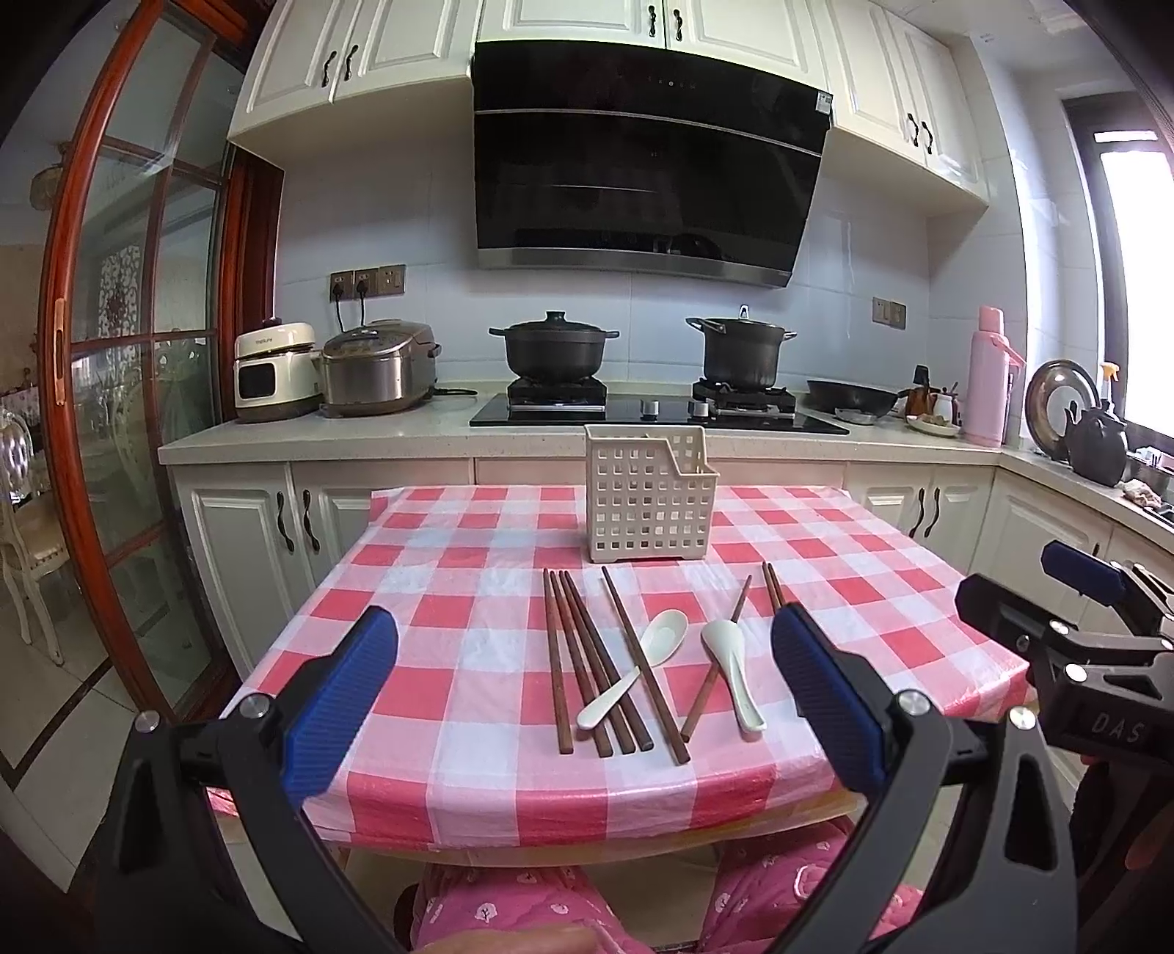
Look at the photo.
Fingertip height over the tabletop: 17.8 cm
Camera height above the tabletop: 25.1 cm
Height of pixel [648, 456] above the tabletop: 12.9 cm
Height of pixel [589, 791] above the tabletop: 0.0 cm
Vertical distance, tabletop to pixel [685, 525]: 4.7 cm
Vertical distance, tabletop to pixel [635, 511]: 6.6 cm
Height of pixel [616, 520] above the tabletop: 5.5 cm
